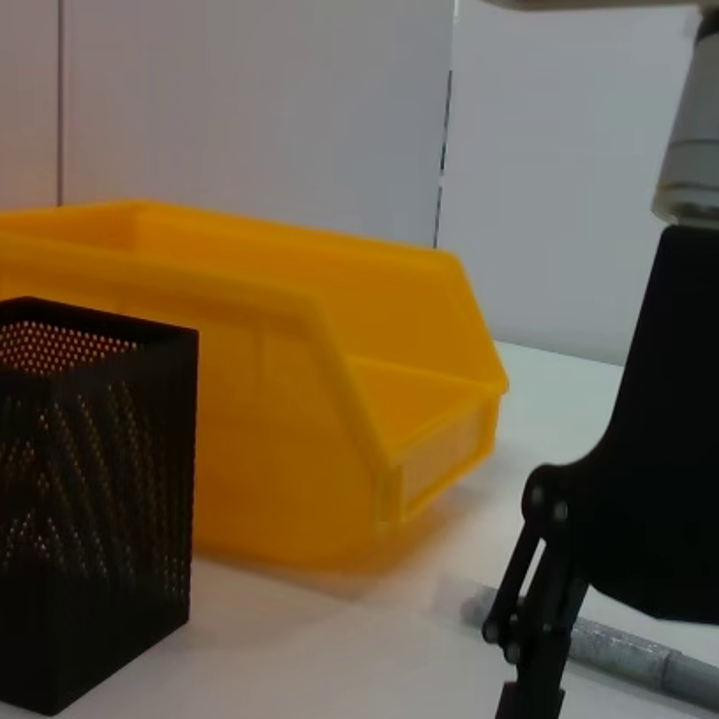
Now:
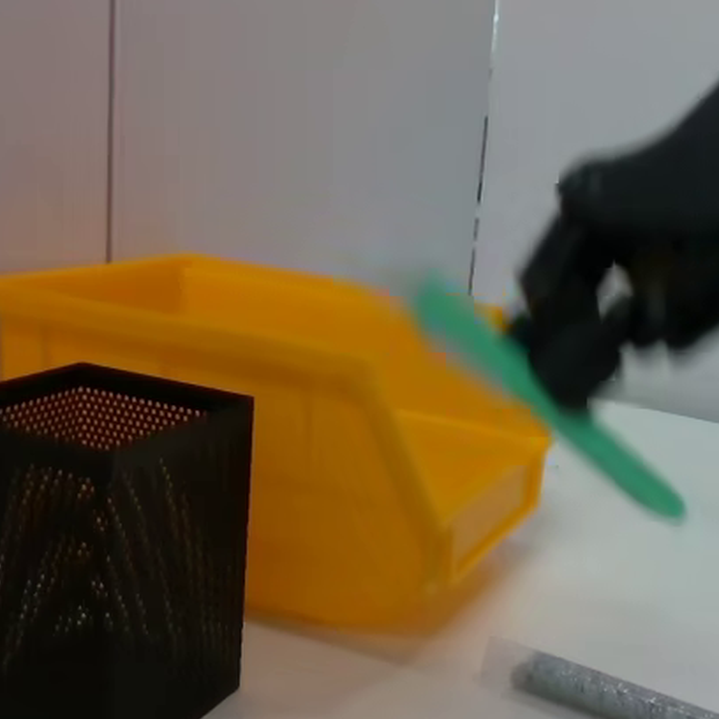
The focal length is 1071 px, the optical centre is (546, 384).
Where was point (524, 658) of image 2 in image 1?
[473, 594]
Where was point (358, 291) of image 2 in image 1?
[314, 236]
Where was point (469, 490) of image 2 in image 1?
[421, 431]
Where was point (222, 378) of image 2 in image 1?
[171, 316]
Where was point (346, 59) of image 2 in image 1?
[305, 5]
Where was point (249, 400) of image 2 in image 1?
[194, 334]
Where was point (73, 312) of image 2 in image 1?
[20, 250]
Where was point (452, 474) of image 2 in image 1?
[407, 420]
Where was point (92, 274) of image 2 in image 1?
[42, 215]
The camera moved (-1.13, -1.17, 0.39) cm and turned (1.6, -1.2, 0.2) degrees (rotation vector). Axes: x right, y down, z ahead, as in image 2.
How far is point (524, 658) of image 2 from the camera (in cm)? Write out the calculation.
In image 1: (473, 594)
Lens distortion: small
With the camera's turn undone = (473, 594) rotated by (-1.6, 1.2, -0.2) degrees = (496, 625)
Disparity in y = 625 - 658 = -33 px
Pixels from centre = 625 - 384 = 241 px
Depth = (focal length * move down - pixels from centre * move ahead) / disparity = (1071 * (-1.17) - 241 * 0.39) / (-33) = (-1253.07 - 93.99) / (-33) = -1347.06 / (-33) = 40.8 cm
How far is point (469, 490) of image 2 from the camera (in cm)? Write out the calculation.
In image 1: (421, 431)
Lens distortion: small
With the camera's turn undone = (421, 431) rotated by (-1.6, 1.2, -0.2) degrees = (444, 461)
Disparity in y = 461 - 490 = -29 px
Pixels from centre = 461 - 384 = 77 px
Depth = (focal length * move down - pixels from centre * move ahead) / disparity = (1071 * (-1.17) - 77 * 0.39) / (-29) = (-1253.07 - 30.03) / (-29) = -1283.1 / (-29) = 44.2 cm
